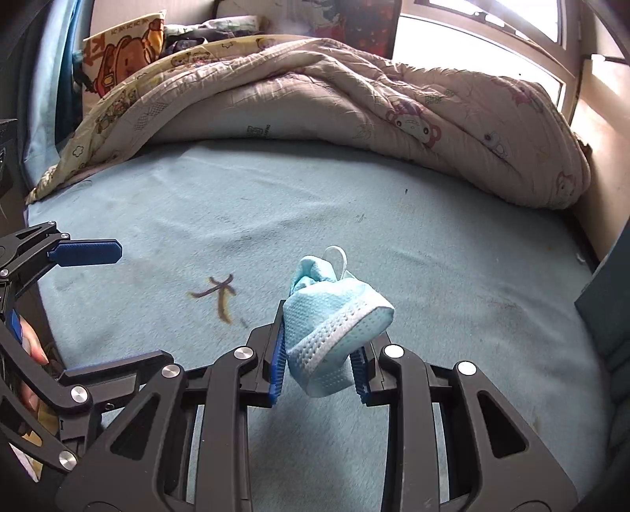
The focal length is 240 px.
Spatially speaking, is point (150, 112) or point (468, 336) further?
point (150, 112)

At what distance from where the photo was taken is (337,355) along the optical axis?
0.069m

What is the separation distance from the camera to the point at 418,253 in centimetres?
23.1

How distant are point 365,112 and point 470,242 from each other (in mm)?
292

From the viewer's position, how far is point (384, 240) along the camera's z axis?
0.240m

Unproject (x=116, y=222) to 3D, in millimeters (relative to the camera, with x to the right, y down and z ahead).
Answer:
(-248, -34, 226)

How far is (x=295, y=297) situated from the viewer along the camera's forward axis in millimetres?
97

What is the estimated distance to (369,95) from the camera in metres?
0.374

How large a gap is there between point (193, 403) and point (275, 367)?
3.3 cm

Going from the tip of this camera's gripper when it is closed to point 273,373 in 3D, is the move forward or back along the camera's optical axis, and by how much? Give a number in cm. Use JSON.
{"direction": "back", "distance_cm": 5.5}

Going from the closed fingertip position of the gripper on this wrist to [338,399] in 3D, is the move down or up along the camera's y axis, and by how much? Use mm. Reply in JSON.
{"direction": "down", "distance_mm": 53}

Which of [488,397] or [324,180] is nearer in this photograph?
[488,397]

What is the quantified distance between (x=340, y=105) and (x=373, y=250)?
29.0cm

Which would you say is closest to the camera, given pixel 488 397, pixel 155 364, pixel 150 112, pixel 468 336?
pixel 488 397

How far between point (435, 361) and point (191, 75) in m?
0.560

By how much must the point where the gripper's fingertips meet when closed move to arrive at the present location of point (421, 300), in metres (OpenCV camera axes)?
(0.086, 0.006, 0.057)

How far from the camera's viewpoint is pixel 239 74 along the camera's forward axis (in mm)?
363

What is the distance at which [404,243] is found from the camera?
0.790 ft

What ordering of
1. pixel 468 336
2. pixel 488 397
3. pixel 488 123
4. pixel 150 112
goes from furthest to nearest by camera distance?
1. pixel 150 112
2. pixel 488 123
3. pixel 468 336
4. pixel 488 397

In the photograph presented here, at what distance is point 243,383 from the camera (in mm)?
67

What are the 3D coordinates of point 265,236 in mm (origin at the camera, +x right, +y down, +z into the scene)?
(-47, -12, 225)

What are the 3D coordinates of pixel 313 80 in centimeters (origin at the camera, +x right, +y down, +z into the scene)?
(-0.5, -31.9, 37.8)

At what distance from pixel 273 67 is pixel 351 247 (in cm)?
41.2

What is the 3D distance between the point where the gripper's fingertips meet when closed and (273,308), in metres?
0.053

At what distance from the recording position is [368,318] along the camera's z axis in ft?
0.221

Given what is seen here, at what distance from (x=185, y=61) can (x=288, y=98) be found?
10.31 inches
